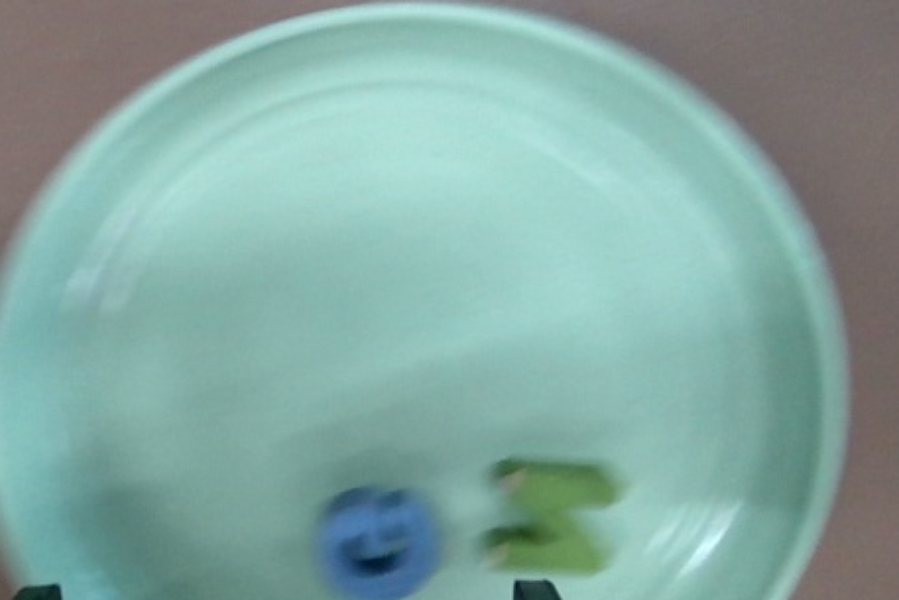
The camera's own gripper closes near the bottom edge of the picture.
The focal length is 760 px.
Q: How distant is the pale green round plate at 388,244 from the gripper fingertips?
a. 24 millimeters
b. 84 millimeters
c. 155 millimeters
d. 45 millimeters
A: b. 84 millimeters
